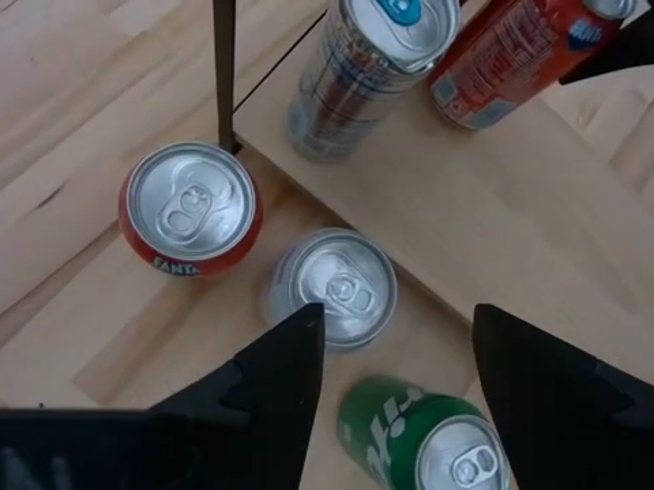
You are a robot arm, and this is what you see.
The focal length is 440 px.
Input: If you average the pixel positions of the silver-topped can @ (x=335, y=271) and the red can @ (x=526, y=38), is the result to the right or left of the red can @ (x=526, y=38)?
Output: left
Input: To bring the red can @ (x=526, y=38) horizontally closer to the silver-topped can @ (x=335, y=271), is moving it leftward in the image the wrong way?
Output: no
